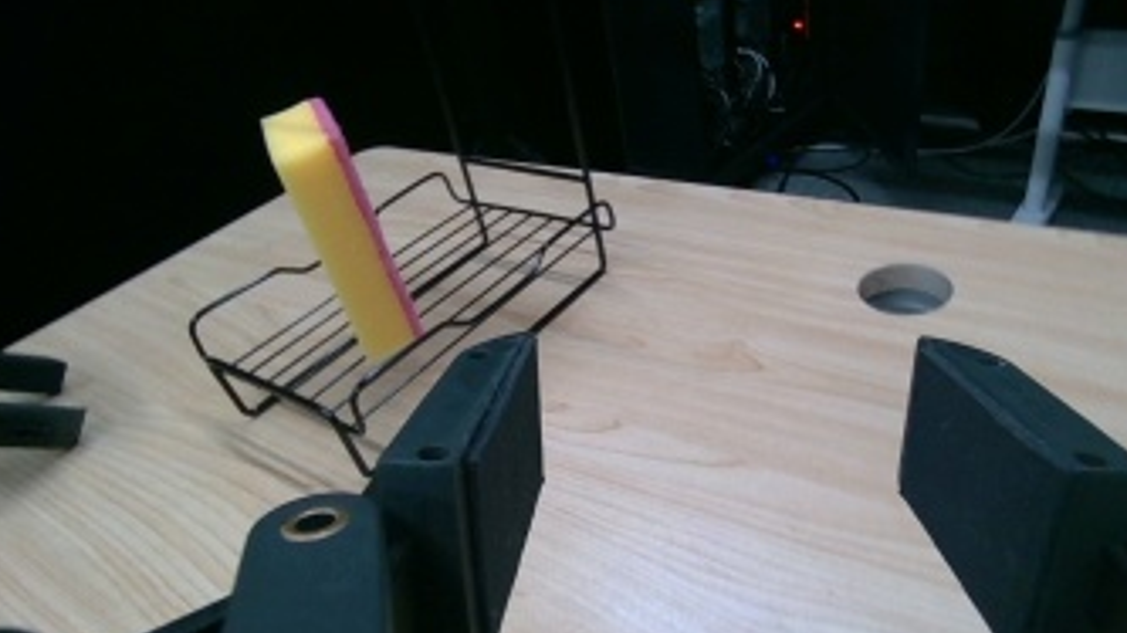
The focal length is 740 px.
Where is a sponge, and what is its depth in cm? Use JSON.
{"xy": [306, 147], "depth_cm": 30.6}
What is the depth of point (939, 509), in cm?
9.2
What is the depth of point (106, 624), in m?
0.308
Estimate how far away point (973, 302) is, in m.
0.385
